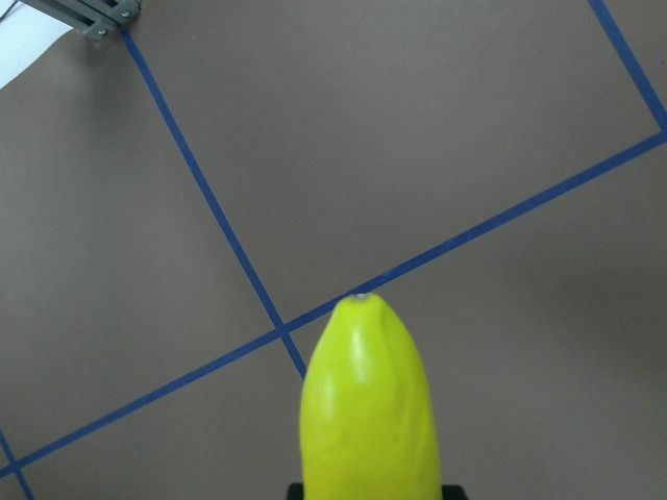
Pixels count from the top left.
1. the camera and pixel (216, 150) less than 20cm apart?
No.
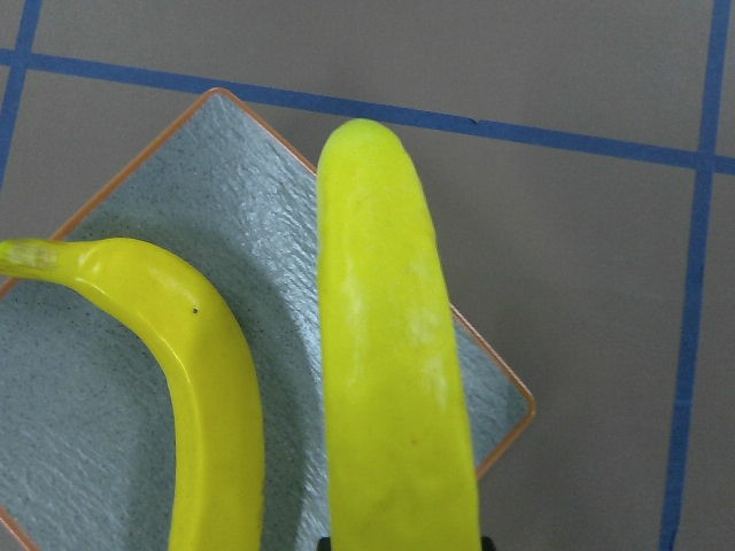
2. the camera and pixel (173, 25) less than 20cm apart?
No.
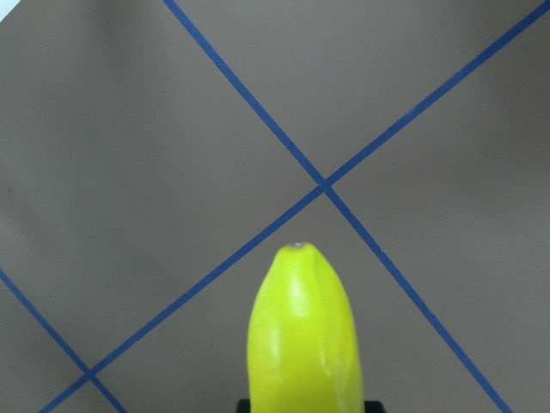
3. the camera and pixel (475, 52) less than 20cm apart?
No.
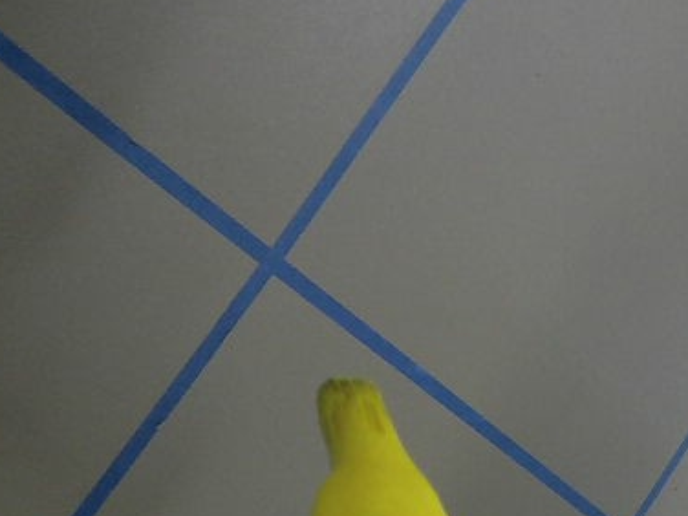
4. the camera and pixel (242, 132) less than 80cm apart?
Yes.
